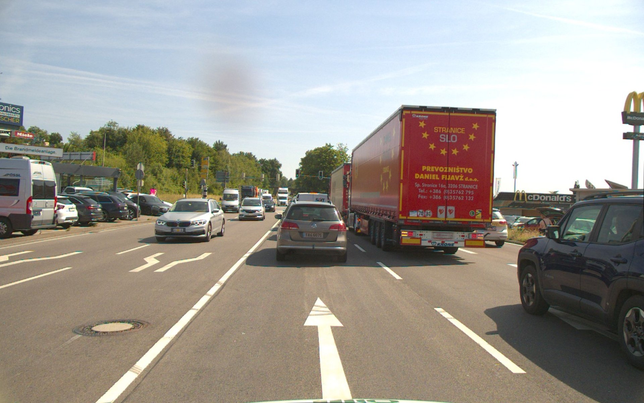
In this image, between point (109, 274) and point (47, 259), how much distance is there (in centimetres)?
368

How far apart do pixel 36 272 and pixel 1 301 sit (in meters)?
3.35

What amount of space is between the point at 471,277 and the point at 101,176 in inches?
1551

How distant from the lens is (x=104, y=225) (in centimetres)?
2683

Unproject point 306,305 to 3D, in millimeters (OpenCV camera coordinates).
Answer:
(-296, 1462, 7795)

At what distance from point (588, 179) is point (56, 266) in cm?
4213

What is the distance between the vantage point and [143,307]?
760 cm

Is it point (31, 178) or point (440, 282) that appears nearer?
point (440, 282)

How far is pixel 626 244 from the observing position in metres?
5.59

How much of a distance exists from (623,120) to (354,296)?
54.9 m

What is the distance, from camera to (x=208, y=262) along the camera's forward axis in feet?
42.0

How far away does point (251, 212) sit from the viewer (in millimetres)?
40185

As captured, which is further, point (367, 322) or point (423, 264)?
point (423, 264)

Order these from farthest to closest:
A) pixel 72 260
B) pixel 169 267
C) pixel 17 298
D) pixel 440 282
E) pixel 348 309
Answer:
pixel 72 260, pixel 169 267, pixel 440 282, pixel 17 298, pixel 348 309

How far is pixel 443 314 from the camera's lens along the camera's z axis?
7324 millimetres

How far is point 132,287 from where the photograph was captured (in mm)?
9176

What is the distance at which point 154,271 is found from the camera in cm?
1125

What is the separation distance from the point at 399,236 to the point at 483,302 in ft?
21.1

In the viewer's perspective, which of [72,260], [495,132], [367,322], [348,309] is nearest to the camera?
[367,322]

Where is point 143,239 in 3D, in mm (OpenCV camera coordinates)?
(-6787, 1436, 19980)

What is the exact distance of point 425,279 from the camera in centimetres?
1057

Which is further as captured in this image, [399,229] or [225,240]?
[225,240]

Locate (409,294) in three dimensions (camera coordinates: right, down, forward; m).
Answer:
(1.36, 1.51, 8.91)
